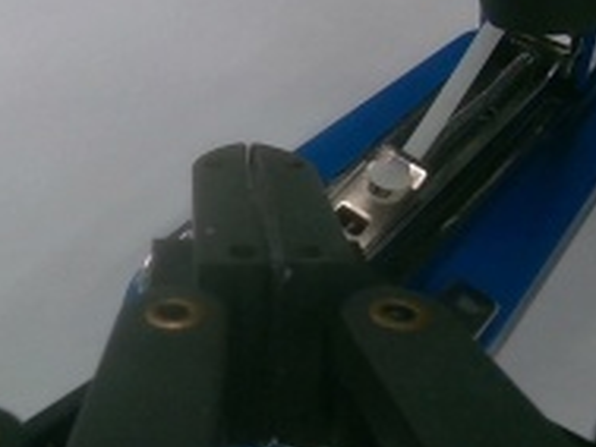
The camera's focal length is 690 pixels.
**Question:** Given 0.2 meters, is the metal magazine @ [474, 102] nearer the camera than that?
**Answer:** Yep.

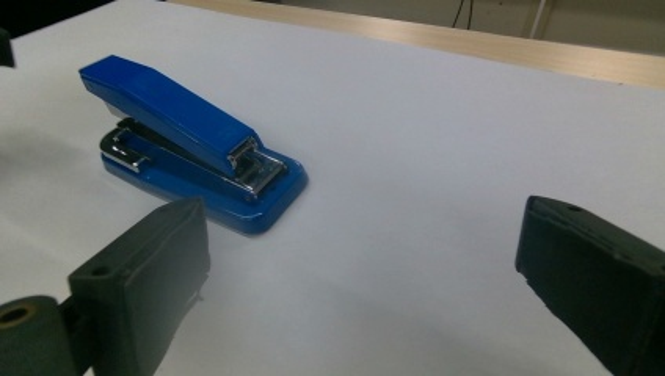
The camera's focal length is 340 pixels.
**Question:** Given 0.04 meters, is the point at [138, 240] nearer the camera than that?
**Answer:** Nope.

